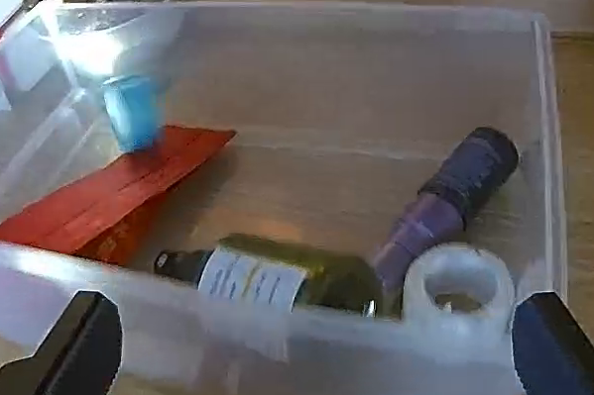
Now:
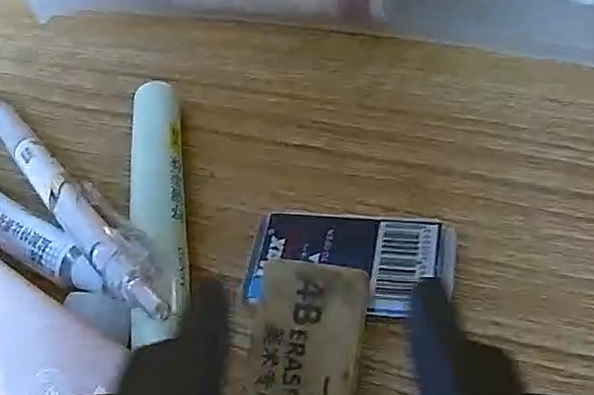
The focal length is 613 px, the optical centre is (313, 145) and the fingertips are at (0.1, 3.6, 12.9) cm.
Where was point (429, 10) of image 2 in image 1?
[286, 383]
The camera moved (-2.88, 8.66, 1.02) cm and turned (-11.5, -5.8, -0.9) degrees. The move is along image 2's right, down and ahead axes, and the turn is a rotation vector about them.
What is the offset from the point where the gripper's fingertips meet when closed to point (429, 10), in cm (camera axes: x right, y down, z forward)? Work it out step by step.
Same point in image 1: (286, 383)
Lens distortion: too large to triangulate
Estimated depth ≈ 19.1 cm
Right of the camera = (x − centre x) × depth / focal length = (429 − 313) × 19.1 / 613 = 3.6 cm
Down from the camera = (y − centre y) × depth / focal length = (10 − 145) × 19.1 / 613 = -4.2 cm
From the fingertips = (right, down, depth) − fingertips = (3.6, -4.2, 19.1) − (0.1, 3.6, 12.9) = (3.5, -7.8, 6.2) cm
Between the fingers? no
